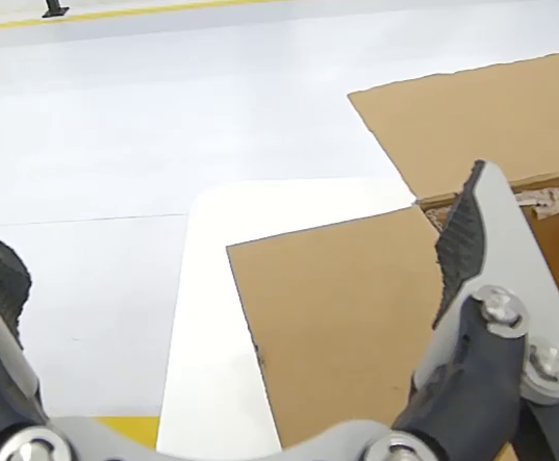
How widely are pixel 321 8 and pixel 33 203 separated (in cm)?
189.5

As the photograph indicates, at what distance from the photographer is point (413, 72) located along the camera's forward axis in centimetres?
212.3

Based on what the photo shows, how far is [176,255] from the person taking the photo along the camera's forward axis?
1415 millimetres

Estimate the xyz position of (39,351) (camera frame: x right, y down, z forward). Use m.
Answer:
(-0.585, 0.299, 1.208)

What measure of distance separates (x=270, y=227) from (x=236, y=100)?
61.01 inches

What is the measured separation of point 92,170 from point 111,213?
25.1 cm

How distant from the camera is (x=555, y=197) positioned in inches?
13.28

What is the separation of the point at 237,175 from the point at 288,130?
31.2cm

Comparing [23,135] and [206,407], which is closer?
[206,407]

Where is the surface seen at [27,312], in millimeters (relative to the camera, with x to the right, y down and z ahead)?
(-657, 221, 1279)

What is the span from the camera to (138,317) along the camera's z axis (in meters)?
1.269

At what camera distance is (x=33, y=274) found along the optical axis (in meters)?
1.366

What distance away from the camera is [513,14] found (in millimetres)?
2501

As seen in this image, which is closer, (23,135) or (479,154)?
(479,154)

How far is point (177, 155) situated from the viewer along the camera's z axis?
5.690 feet

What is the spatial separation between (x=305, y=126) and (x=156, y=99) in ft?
2.152

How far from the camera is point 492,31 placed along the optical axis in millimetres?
2379

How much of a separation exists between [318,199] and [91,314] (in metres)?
0.916

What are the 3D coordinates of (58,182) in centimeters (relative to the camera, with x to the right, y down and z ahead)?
(-75.4, -15.4, 163.4)

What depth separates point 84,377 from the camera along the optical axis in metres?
1.164
